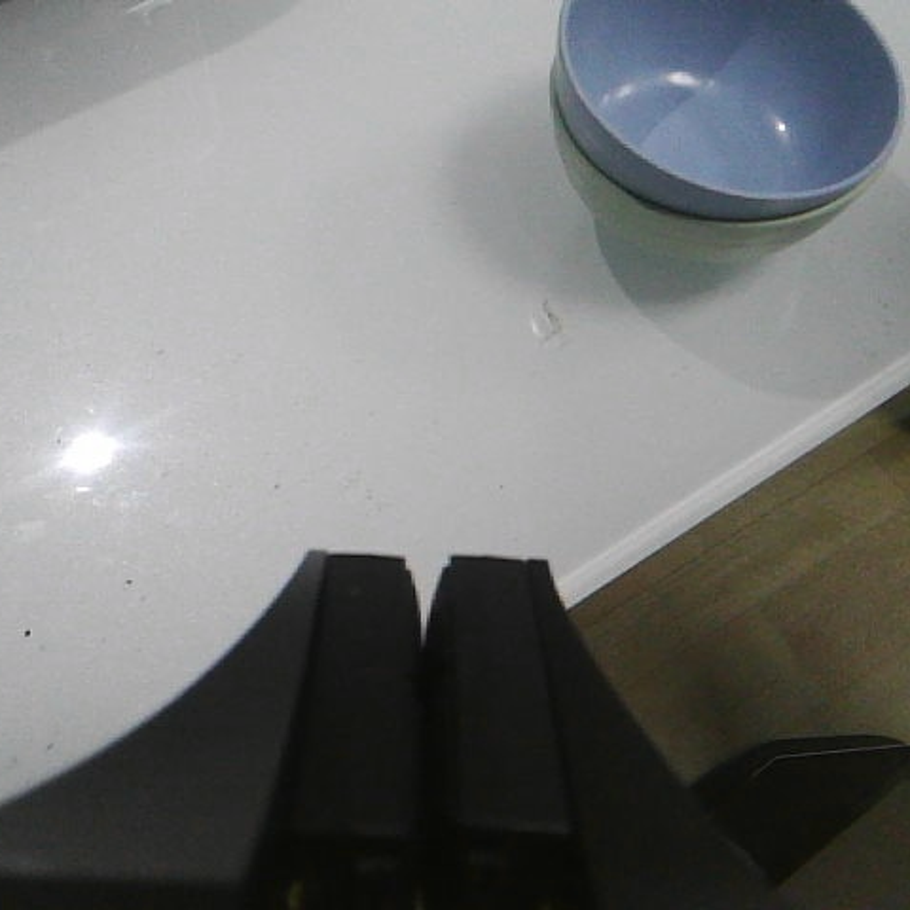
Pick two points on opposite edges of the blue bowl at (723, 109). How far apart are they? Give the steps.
Physical span ~ 12.8 cm
Edge pixels: (562, 109), (901, 109)
Span in pixels = 901 - 562 = 339 px
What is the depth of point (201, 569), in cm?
34.1
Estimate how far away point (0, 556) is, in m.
0.345
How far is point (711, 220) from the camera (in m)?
0.331
